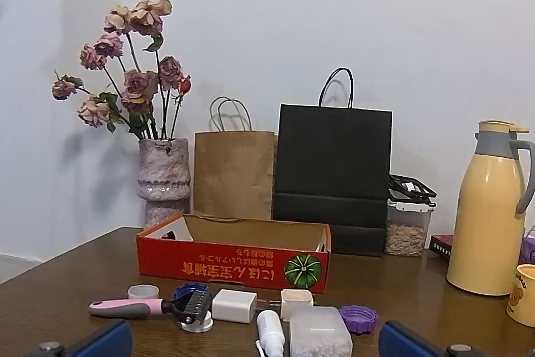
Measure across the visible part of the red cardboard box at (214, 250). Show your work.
True span ≈ 32.2 cm
Endpoints: (137, 245), (329, 258)
Apparent span = √((329 − 137)² + (258 − 245)²) = 192 px
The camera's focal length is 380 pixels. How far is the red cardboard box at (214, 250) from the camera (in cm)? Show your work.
Depth = focal length × true span ÷ apparent span = 380 × 32.2 ÷ 192 = 63.7 cm
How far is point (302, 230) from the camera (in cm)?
80.6
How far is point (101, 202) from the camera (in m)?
1.041
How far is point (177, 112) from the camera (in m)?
0.943
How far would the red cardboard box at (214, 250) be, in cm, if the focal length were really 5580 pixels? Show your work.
Depth = focal length × true span ÷ apparent span = 5580 × 32.2 ÷ 192 = 935.8 cm
